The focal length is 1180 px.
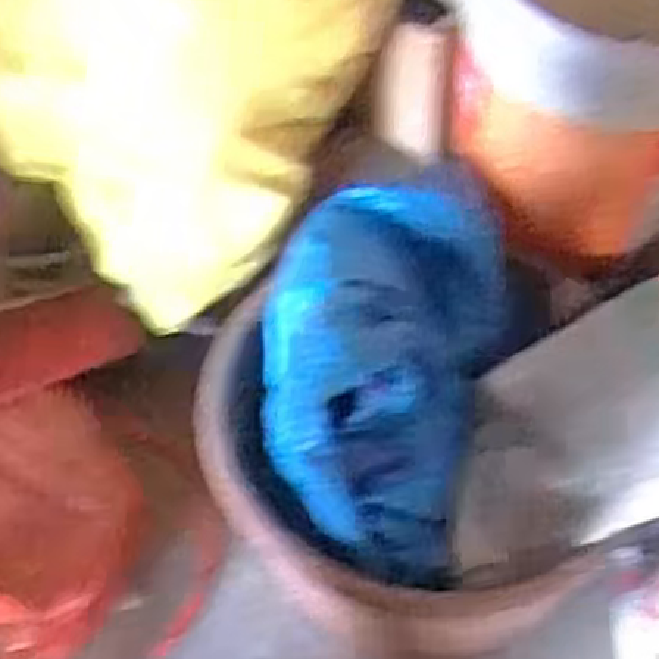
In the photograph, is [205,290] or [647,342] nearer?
[647,342]

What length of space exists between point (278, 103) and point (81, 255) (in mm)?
318

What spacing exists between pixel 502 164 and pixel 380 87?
215mm

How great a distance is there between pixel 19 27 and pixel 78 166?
0.170 meters

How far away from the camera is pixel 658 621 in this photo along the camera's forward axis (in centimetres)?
102.9

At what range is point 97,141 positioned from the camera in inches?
50.42

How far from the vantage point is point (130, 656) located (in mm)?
1229

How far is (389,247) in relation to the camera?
1160 mm

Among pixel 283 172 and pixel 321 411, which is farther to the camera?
pixel 283 172

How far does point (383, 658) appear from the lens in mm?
1193

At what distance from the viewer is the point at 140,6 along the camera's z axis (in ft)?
3.672

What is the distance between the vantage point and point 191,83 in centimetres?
118.2

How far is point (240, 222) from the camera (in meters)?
1.296

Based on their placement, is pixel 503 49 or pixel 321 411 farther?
pixel 503 49

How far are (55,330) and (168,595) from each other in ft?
1.060

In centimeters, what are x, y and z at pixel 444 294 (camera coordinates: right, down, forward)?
(11.4, -3.4, 115.7)

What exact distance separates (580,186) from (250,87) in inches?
13.58

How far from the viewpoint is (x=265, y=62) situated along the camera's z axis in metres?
1.184

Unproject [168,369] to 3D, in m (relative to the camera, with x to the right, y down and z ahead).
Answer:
(-0.193, 0.048, 1.422)

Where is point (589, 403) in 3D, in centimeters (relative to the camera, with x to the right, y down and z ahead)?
(24.1, 6.9, 109.5)

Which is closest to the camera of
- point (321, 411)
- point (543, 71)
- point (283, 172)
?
point (321, 411)

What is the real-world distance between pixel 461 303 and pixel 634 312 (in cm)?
17.7

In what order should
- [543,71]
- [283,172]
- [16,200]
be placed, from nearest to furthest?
[543,71], [283,172], [16,200]
